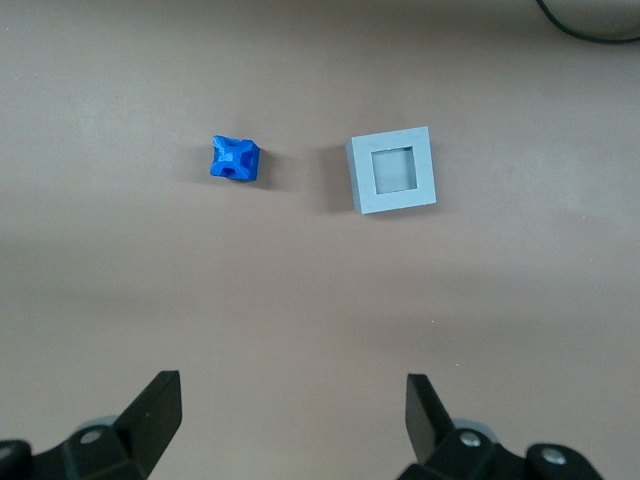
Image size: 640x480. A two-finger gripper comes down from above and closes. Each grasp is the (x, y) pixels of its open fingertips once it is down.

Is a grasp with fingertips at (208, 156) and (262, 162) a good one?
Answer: Yes

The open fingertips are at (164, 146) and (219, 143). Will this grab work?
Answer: No

